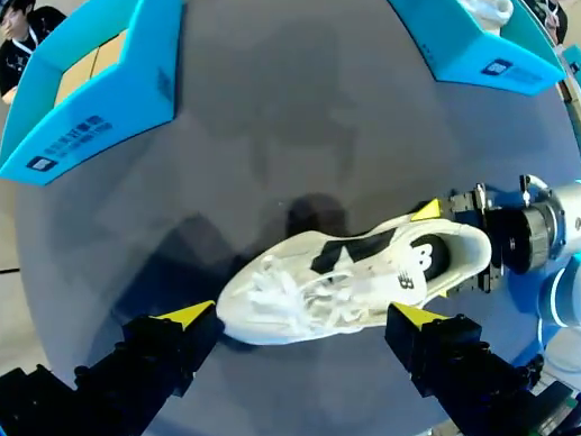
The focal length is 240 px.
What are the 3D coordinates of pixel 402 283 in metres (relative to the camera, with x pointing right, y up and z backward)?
(0.095, -0.056, -0.181)

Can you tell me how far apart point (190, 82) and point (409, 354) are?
1.274ft

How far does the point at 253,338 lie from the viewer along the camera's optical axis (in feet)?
0.713

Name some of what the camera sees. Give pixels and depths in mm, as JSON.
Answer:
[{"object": "white shoe", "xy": [339, 279], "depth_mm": 199}, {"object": "dark table", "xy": [284, 88], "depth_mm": 289}]

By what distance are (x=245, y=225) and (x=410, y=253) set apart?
0.187 m

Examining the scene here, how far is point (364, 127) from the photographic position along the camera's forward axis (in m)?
0.286

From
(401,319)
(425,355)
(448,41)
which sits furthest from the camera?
(448,41)

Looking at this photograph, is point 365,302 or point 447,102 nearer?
point 365,302

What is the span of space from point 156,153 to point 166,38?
182 millimetres

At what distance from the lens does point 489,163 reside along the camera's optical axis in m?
0.283

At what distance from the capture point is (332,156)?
0.285 metres

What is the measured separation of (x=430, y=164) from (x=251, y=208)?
0.820ft

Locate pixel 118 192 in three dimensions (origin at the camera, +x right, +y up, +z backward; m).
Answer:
(-0.258, 0.037, -0.286)

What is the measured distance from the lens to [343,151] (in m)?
0.286

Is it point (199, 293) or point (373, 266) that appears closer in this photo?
point (373, 266)

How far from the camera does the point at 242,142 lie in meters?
0.287

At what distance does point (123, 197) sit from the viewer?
0.286 m

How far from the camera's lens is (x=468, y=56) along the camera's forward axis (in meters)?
0.204
